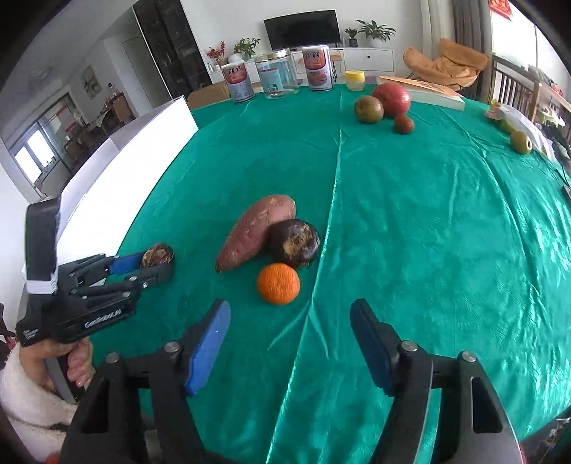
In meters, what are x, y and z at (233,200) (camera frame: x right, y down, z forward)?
(-0.063, -0.052, 0.244)

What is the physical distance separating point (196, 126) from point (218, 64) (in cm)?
282.9

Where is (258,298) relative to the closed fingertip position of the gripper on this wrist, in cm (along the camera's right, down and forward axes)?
(-2.5, 0.5, 4.1)

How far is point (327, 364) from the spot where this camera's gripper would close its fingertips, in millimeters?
50

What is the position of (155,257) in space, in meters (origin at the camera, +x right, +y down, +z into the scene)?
(-0.133, 0.012, 0.190)

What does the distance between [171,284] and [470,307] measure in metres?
0.270

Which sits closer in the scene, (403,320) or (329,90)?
(403,320)

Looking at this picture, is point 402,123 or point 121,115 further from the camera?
point 121,115

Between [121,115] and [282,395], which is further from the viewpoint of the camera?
[121,115]

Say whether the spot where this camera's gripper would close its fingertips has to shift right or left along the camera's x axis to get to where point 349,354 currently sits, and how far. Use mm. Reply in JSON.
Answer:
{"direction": "right", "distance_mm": 40}

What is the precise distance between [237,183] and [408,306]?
0.230 m

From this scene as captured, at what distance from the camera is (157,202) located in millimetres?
286

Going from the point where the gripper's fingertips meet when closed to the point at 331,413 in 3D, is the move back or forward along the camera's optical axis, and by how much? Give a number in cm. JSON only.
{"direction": "back", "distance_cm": 1.9}

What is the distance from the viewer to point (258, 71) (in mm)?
380

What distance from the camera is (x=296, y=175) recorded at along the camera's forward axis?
9.63 inches

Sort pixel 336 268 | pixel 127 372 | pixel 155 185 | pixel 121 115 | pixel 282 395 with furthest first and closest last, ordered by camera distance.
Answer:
pixel 121 115 → pixel 155 185 → pixel 336 268 → pixel 282 395 → pixel 127 372

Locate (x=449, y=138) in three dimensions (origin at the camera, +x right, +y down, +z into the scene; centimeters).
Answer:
(24.7, -16.6, 24.1)

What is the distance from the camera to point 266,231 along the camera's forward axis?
176 millimetres

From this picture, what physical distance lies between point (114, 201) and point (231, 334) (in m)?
0.281

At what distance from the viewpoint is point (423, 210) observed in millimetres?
182

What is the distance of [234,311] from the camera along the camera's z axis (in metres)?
0.167

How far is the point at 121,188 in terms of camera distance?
10.52 inches

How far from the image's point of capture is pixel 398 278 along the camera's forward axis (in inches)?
6.04

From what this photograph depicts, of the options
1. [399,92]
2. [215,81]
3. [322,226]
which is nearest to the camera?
[322,226]

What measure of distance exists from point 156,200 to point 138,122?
0.292 meters

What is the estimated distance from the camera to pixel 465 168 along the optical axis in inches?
7.94

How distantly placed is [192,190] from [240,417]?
273mm
